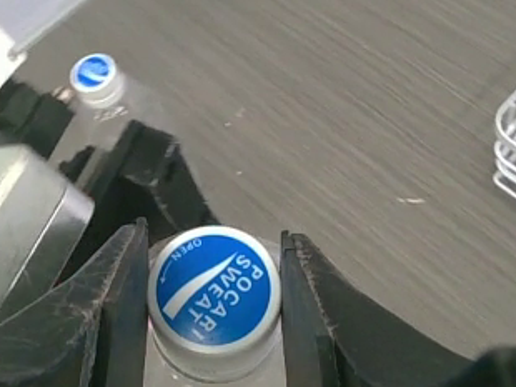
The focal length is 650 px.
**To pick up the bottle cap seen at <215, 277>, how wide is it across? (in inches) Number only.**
1.0

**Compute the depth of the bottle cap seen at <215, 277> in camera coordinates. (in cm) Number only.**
13.0

